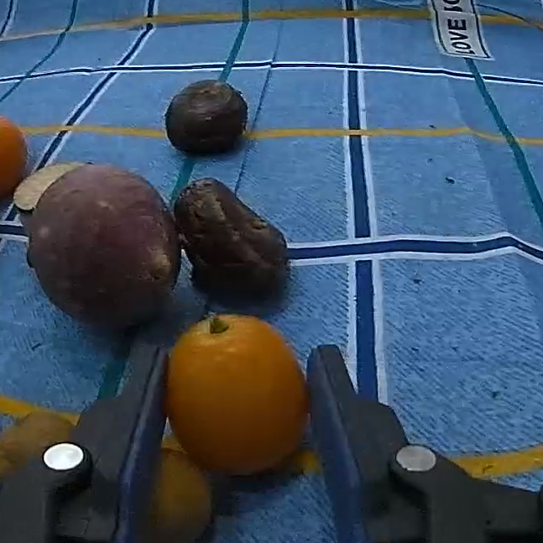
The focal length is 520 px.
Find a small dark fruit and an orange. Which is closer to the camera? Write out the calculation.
Small dark fruit: pixel (207, 116), depth ≈ 22.8 cm
Orange: pixel (235, 396), depth ≈ 10.6 cm
Depths: 10.6 < 22.8
Closer to the camera: orange
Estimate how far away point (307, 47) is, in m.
0.32
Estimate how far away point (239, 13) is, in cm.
36.5
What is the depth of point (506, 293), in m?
0.15
